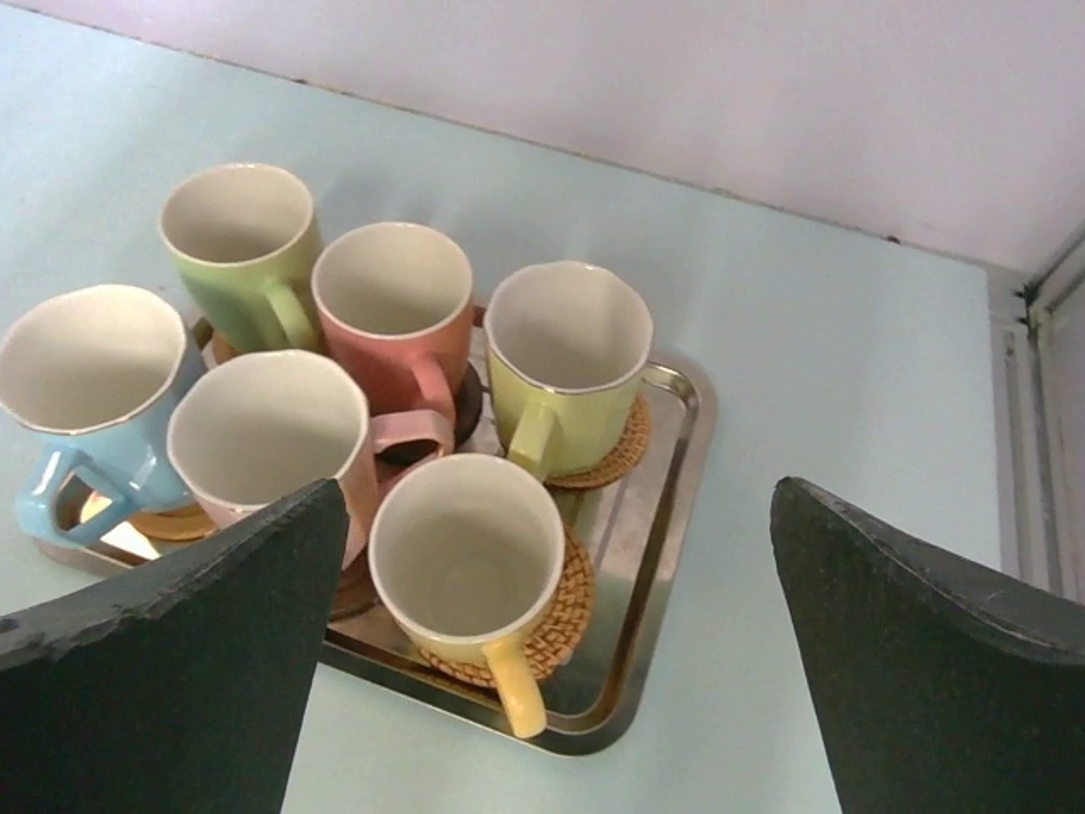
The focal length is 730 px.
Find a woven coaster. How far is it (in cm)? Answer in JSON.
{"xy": [616, 465], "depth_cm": 44.5}
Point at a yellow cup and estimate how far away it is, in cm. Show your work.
Location: (567, 314)
Edges: (562, 261), (583, 470)
Size in the image = √((583 − 562)² + (470 − 261)²) = 210 px
Real size ≈ 11.3 cm
Distance = focal length × real size ÷ size in the image = 730 × 11.3 ÷ 210 = 39.3 cm
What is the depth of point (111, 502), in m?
0.35
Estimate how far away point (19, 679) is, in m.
0.06
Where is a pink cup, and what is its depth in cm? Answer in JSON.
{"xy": [392, 278], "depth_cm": 40.3}
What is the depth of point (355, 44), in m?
0.61
